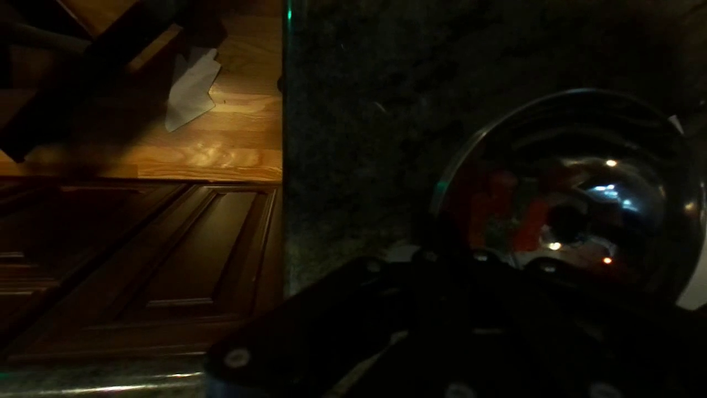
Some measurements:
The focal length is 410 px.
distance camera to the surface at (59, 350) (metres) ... 0.355
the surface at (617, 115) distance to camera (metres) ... 0.181
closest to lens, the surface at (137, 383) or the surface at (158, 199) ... surface at (137, 383)
